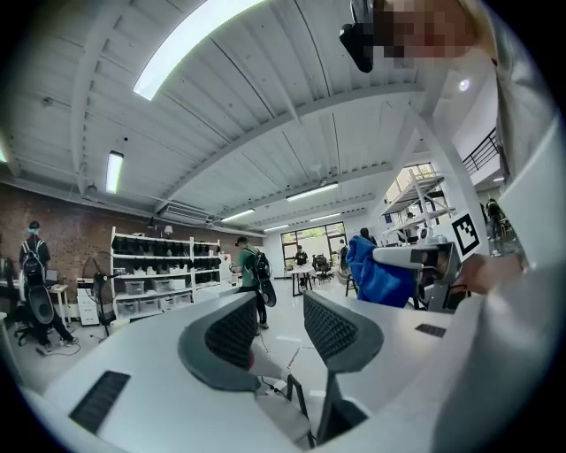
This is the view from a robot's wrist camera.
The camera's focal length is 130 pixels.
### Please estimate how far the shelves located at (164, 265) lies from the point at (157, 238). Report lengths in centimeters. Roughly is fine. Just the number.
70

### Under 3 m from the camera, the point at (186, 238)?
no

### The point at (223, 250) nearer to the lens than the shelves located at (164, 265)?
no

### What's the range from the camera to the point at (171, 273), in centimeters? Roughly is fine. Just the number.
272

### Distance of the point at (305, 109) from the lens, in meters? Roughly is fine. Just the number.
1.30

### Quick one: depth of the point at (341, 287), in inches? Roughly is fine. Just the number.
152

